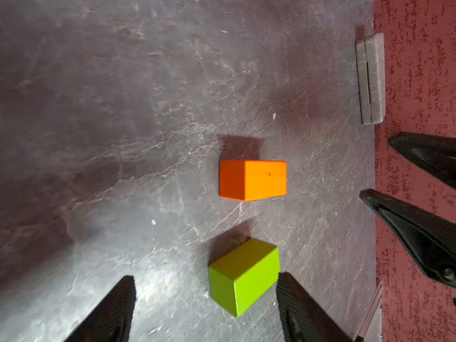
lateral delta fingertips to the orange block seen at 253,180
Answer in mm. 36 mm right
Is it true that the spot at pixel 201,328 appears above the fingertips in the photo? no
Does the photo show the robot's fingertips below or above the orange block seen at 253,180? below
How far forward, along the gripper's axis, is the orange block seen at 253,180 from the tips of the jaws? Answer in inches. 3.0 in
